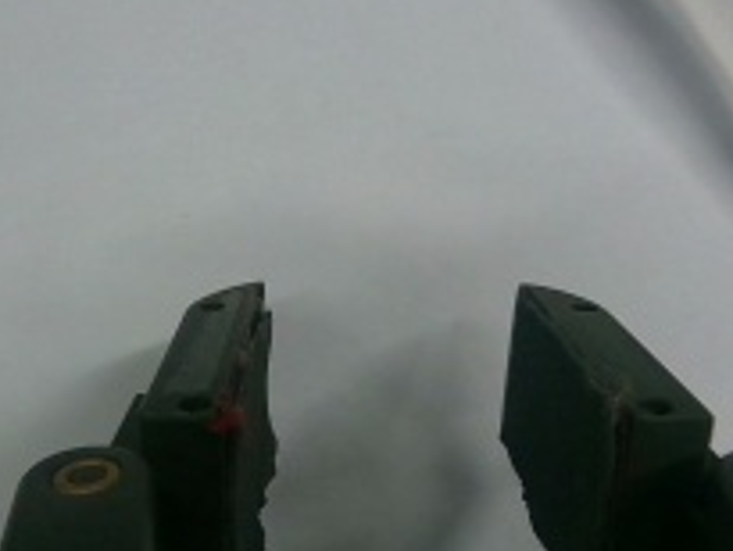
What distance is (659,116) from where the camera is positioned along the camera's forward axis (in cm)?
15.1

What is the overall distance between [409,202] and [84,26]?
0.073m

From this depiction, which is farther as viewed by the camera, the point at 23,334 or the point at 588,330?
the point at 23,334

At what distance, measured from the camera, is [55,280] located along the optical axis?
0.126m

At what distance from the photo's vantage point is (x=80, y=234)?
13.0cm

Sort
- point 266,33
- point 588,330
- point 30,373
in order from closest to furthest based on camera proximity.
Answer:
point 588,330 → point 30,373 → point 266,33

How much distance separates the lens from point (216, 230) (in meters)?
0.132

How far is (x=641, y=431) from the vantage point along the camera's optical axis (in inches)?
2.77

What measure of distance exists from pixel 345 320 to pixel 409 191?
0.027 meters

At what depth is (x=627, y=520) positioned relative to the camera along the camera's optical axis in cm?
7.2

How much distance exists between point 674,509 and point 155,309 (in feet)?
0.275

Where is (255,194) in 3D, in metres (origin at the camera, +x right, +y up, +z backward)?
(-0.020, 0.014, -0.136)

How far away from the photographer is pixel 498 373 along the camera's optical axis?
12.5cm

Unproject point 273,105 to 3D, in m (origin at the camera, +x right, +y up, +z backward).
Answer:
(-0.017, 0.031, -0.145)

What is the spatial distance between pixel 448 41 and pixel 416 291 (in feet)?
0.179

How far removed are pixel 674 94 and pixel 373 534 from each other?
0.101 m

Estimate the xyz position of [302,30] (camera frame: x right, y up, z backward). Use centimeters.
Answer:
(-1.3, 4.7, -15.3)

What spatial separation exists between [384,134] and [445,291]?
3.3 centimetres

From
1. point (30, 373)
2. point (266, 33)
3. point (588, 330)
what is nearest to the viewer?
point (588, 330)

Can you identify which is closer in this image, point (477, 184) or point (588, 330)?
point (588, 330)

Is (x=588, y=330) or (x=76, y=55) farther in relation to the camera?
(x=76, y=55)

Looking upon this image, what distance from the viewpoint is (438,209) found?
13.8cm

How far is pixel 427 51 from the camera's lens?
153 millimetres
